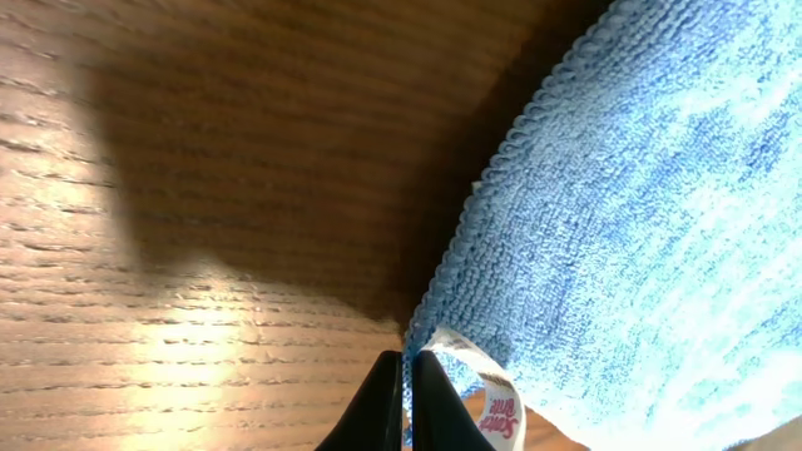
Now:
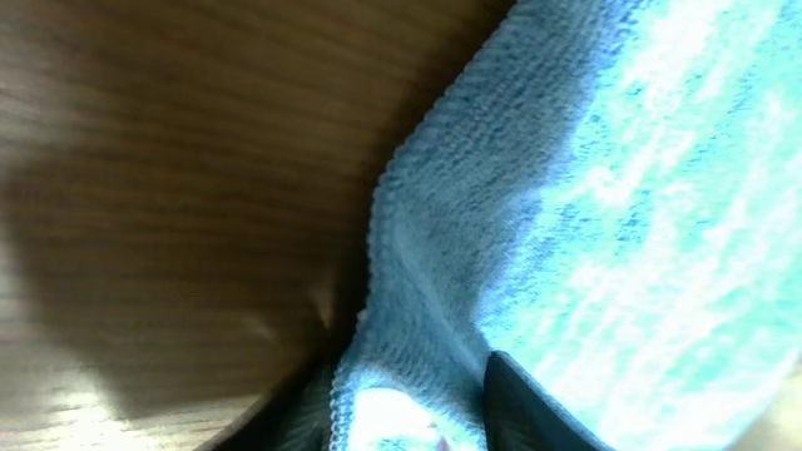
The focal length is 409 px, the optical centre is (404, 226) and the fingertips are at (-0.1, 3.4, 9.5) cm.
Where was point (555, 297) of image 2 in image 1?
[671, 217]
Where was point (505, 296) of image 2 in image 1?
[627, 207]
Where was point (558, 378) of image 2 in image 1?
[654, 305]
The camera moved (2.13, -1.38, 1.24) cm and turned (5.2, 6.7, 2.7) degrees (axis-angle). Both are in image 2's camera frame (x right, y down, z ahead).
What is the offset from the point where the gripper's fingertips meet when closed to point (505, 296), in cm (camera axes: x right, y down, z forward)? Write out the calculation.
Match in image 1: (627, 207)
Lens distortion: small
Without the rotation = (627, 207) rotated by (-5.2, -6.7, -2.7) degrees = (568, 235)
Disparity in x = 568 - 505 = 63 px
Pixels from centre = 568 - 404 = 164 px
Depth = (focal length × move right - pixels from centre × move ahead) / disparity = (409 × 2.13 - 164 × 1.24) / 63 = (871.17 - 203.36) / 63 = 667.81 / 63 = 10.6 cm
Right of the camera = (x - centre x) × depth / focal length = (505 - 404) × 10.6 / 409 = 2.6 cm
Down from the camera = (y - centre y) × depth / focal length = (296 - 226) × 10.6 / 409 = 1.8 cm
Offset = (right, down, depth) - fingertips = (2.6, 1.8, 10.6) - (-0.1, 3.4, 9.5) = (2.7, -1.6, 1.1) cm
Is that point where the fingertips would close? no
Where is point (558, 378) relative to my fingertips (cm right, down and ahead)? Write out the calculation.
Match in image 1: (654, 305)
Lens distortion: small
Without the rotation = (654, 305) rotated by (-5.2, -6.7, -2.7) degrees = (601, 328)
Disparity in y = 328 - 378 = -50 px
Pixels from centre = 328 - 226 = 102 px
Depth = (focal length × move down - pixels from centre × move ahead) / disparity = (409 × (-1.38) - 102 × 1.24) / (-50) = (-564.42 - 126.48) / (-50) = -690.9 / (-50) = 13.8 cm
Right of the camera = (x - centre x) × depth / focal length = (558 - 404) × 13.8 / 409 = 5.2 cm
Down from the camera = (y - centre y) × depth / focal length = (378 - 226) × 13.8 / 409 = 5.1 cm
Offset = (right, down, depth) - fingertips = (5.2, 5.1, 13.8) - (-0.1, 3.4, 9.5) = (5.3, 1.7, 4.3) cm
Is that point where the fingertips would close? no
